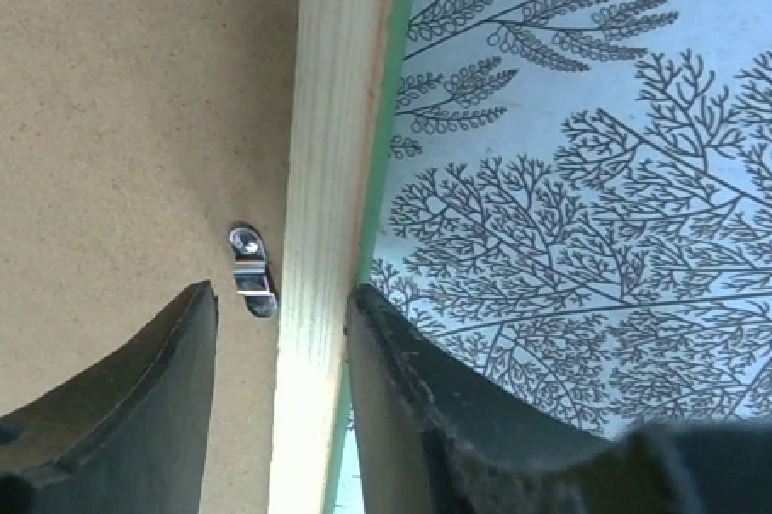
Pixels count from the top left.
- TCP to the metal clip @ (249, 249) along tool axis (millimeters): 15
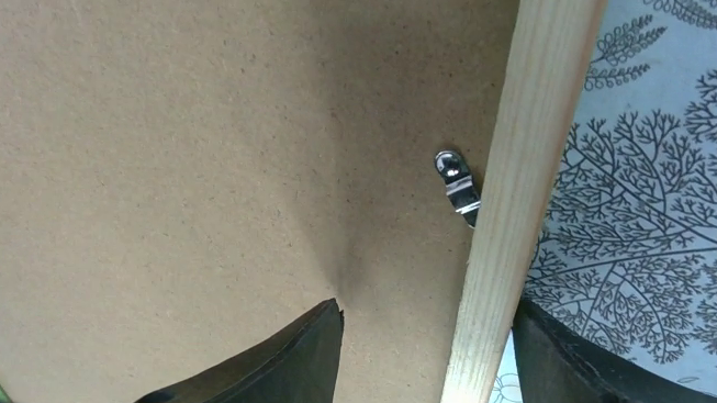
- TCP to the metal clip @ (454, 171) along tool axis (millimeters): 13
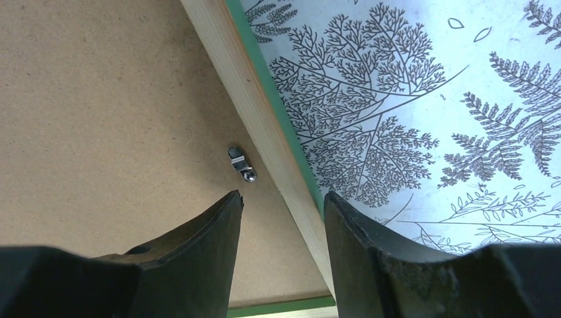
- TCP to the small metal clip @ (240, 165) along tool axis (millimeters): 16
